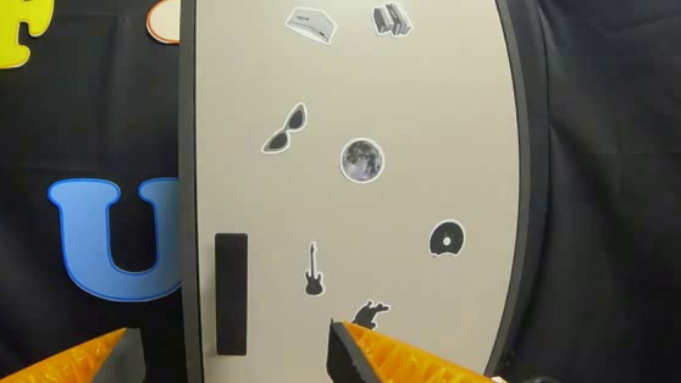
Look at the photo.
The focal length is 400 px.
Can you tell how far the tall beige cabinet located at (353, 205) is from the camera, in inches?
around 15.6 in
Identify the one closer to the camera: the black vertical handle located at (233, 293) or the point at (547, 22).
the black vertical handle located at (233, 293)
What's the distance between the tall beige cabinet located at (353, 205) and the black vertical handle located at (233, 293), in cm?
around 15.1 cm
